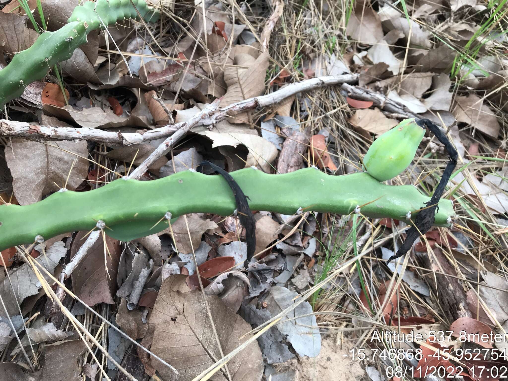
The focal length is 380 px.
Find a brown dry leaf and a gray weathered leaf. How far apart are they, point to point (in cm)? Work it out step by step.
Brown dry leaf: at (236, 138), depth ≈ 30.7 cm
Gray weathered leaf: at (45, 166), depth ≈ 26.6 cm
Gap in the image plane ≈ 13.5 cm
Depth gap = 30.7 - 26.6 = 4.1 cm
Straight-line distance = √(gap in the image plane² + depth gap²) = √(13.5² + 4.1²) = 14.1 cm
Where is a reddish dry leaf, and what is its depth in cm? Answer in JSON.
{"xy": [410, 322], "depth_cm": 29.6}
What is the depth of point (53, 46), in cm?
24.4
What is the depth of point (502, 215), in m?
0.354
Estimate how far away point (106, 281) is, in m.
0.251
